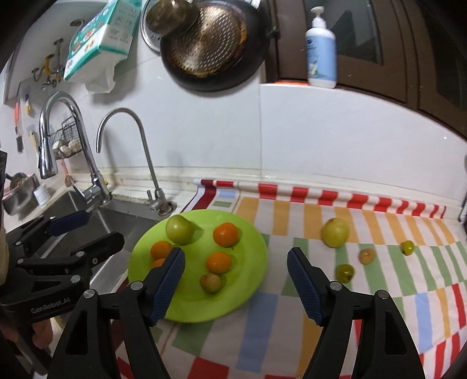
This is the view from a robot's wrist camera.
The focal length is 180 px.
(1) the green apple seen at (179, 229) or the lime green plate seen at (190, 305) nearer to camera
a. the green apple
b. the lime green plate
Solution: b. the lime green plate
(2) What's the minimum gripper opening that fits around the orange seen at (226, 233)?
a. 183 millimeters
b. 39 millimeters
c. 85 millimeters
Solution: b. 39 millimeters
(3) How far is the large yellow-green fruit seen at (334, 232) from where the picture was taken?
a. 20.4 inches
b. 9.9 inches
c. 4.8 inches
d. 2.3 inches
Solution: b. 9.9 inches
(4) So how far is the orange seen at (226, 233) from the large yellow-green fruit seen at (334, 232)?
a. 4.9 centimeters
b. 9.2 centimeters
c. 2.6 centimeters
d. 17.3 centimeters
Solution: d. 17.3 centimeters
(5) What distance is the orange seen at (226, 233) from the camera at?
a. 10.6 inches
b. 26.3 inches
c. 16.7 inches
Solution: a. 10.6 inches
